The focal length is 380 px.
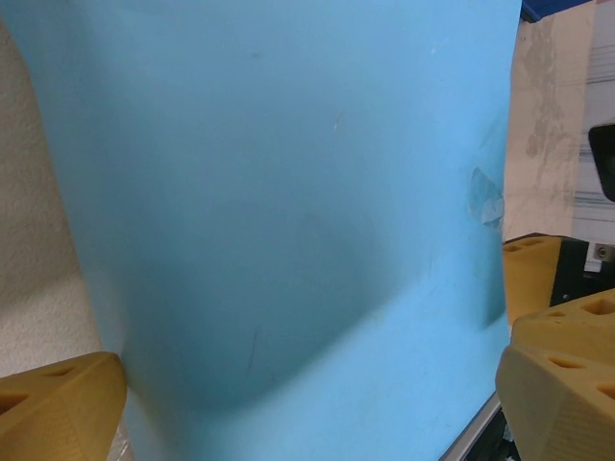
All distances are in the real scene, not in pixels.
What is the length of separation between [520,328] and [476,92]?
88 millimetres

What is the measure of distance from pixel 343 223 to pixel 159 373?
0.191 feet

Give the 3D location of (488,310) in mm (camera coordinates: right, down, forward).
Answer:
(79, 35, 158)

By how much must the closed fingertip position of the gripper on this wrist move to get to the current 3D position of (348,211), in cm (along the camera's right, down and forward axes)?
(1.1, -3.9, 0.8)

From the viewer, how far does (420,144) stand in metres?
0.118

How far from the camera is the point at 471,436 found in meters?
0.396

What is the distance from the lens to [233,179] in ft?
0.269

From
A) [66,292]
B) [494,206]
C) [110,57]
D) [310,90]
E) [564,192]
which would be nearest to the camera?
[110,57]

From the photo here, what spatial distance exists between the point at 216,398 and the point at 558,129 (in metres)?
0.507

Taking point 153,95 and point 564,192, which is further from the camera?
point 564,192

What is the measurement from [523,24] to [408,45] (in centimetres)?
30.1

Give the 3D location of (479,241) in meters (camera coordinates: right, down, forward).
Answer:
(0.069, 0.005, 0.147)

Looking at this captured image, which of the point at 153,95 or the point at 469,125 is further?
the point at 469,125

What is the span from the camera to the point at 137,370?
0.297 ft

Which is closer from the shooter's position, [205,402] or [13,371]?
[205,402]

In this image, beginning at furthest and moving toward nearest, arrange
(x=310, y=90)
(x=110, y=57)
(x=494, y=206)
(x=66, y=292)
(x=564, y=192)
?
(x=564, y=192) → (x=494, y=206) → (x=66, y=292) → (x=310, y=90) → (x=110, y=57)

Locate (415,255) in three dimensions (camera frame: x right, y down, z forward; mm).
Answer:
(36, 9, 122)

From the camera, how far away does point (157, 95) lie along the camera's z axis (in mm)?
72

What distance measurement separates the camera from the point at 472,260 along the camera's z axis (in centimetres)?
14.5

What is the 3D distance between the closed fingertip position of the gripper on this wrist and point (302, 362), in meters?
0.003

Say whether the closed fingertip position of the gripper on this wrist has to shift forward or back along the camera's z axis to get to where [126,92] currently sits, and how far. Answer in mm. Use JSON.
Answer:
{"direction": "back", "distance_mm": 22}

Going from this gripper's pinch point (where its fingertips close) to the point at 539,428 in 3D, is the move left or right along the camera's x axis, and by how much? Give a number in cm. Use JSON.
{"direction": "right", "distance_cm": 4.9}

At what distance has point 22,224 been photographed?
107 mm

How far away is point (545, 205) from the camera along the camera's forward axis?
45.1 centimetres

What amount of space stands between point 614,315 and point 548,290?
85 millimetres

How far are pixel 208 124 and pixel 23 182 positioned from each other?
6.7 cm

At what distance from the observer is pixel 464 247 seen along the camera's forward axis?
14.0 centimetres
